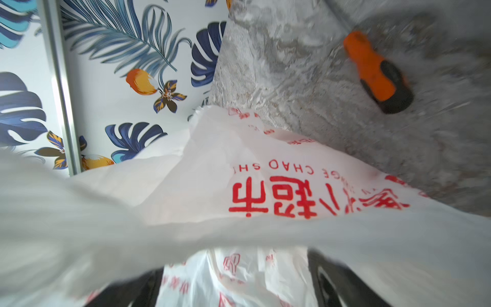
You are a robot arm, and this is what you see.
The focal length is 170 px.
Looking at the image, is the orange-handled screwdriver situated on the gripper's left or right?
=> Right
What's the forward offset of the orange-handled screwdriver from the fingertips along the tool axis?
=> About 0.134 m
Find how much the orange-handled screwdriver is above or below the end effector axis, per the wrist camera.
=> 0.066 m up
